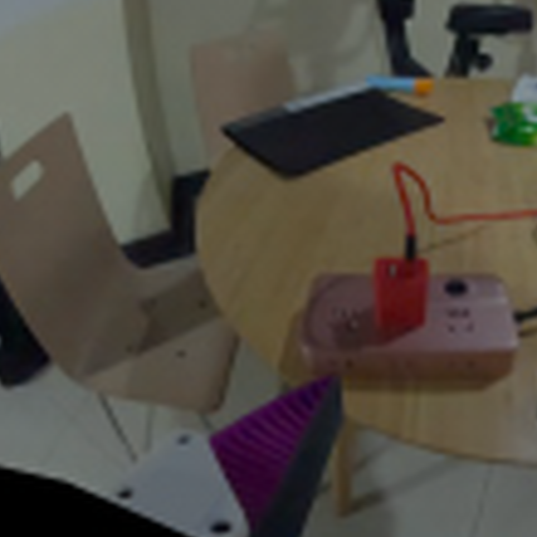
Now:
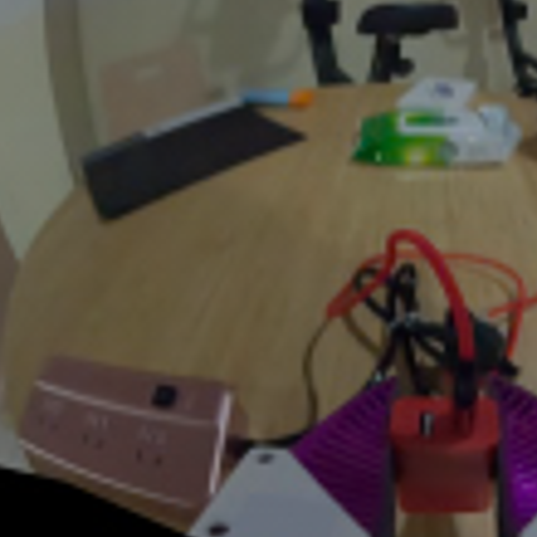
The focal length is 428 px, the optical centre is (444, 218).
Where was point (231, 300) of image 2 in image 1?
[450, 233]
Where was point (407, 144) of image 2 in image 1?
[536, 129]
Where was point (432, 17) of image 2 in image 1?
[513, 20]
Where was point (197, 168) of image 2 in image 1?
[361, 139]
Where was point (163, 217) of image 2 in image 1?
[351, 175]
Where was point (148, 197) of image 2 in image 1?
[327, 160]
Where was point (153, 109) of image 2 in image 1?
[242, 89]
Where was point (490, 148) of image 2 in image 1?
out of view
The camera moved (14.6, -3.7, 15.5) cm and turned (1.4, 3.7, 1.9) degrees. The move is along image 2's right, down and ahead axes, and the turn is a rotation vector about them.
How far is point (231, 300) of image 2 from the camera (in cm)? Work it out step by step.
Same point in image 1: (450, 233)
Lens distortion: too large to triangulate
Depth ≈ 30.4 cm
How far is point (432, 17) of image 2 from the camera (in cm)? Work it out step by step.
Same point in image 1: (513, 20)
Lens distortion: too large to triangulate
Depth ≈ 108.2 cm
